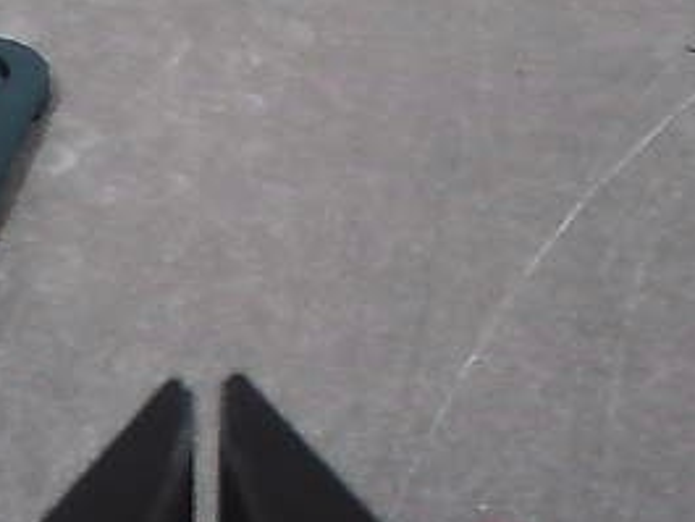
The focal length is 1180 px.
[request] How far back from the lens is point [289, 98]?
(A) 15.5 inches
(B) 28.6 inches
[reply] A
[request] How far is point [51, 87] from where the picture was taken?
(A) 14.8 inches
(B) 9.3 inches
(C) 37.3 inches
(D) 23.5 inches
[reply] A
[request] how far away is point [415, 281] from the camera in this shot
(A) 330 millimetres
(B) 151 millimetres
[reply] A
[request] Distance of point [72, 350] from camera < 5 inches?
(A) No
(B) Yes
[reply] A
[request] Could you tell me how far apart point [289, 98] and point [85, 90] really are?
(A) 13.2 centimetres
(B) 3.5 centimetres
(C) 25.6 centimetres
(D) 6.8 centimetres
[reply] D
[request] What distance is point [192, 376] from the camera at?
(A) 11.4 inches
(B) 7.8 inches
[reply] A
